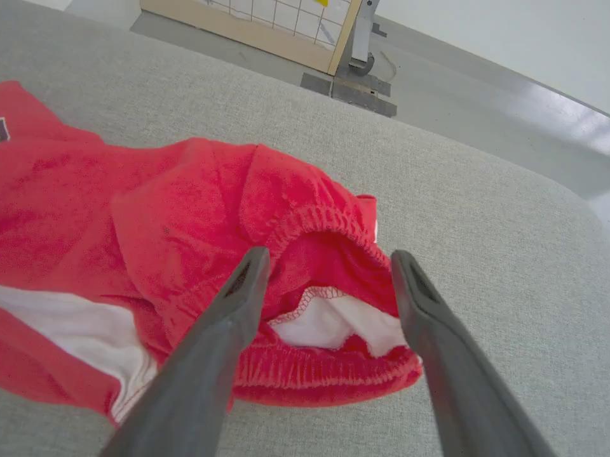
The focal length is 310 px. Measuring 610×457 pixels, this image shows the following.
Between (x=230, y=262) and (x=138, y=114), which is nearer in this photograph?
(x=230, y=262)

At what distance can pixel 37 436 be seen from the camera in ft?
0.486

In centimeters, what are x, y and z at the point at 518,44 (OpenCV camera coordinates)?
(55.6, -48.1, 78.3)

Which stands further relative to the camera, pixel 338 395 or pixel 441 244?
pixel 441 244

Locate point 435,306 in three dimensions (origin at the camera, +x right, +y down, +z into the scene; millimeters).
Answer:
(35, 21, 82)

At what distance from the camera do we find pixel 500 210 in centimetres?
28.7

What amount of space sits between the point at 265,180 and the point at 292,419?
0.131 metres

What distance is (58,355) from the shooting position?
14.7cm

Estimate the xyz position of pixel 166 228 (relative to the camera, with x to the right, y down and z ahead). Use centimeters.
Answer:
(-6.5, 0.0, 15.0)

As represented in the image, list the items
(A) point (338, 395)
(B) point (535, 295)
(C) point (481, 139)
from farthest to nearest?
(C) point (481, 139) > (B) point (535, 295) > (A) point (338, 395)

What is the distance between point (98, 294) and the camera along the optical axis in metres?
0.154

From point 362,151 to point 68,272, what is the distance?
22.4cm

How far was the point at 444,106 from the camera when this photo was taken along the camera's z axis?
2.780 ft

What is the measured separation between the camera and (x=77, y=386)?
14.3 centimetres

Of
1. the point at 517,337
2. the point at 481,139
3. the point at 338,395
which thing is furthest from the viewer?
the point at 481,139

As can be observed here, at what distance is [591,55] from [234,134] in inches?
40.36

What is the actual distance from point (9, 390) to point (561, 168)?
1163 millimetres

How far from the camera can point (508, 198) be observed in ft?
0.977

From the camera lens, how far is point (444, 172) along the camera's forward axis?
28.9cm

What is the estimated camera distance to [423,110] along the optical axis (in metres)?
0.825

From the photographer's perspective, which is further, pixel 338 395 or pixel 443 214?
pixel 443 214

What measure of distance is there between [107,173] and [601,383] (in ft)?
1.261

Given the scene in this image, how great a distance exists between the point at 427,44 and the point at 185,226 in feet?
3.109
